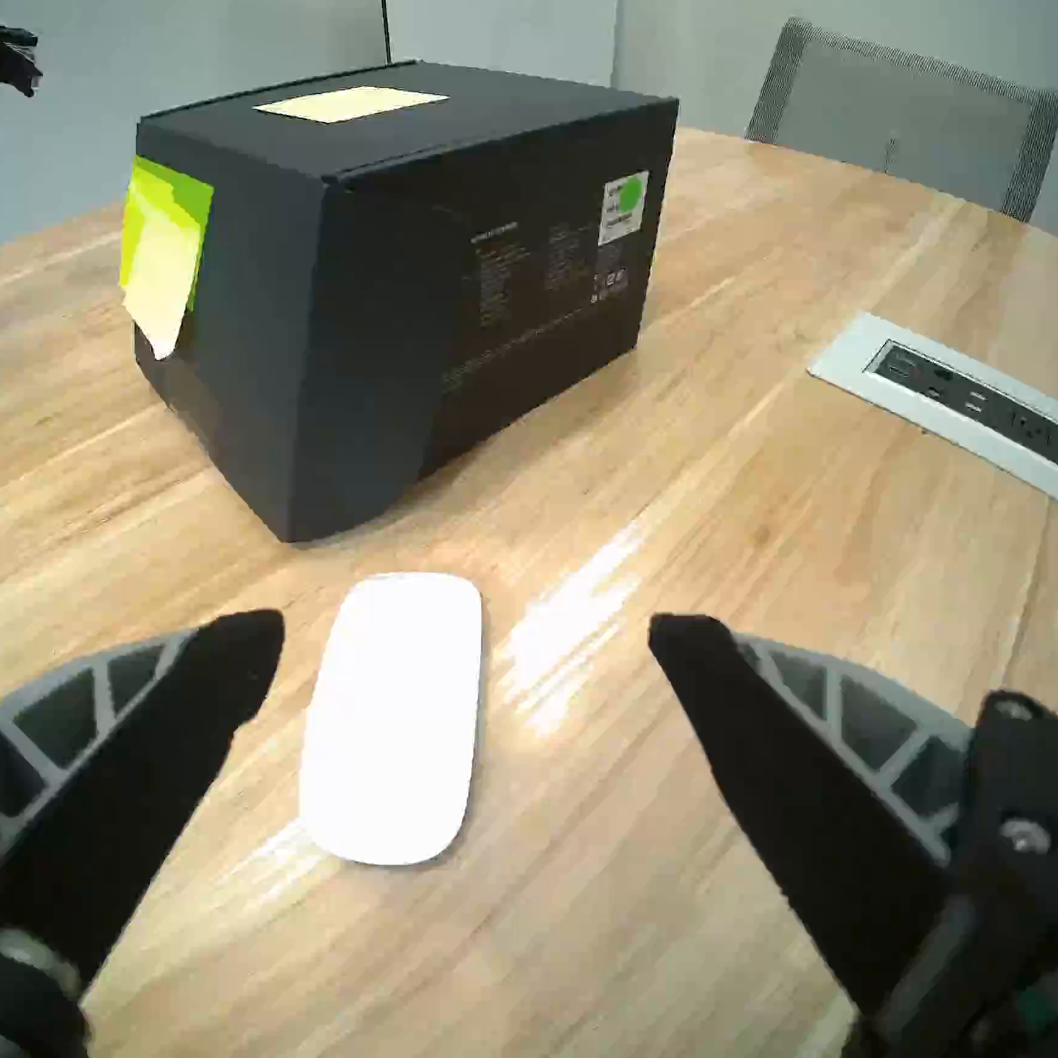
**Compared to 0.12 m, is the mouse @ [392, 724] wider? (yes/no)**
no

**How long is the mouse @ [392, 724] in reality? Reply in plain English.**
around 0.11 m

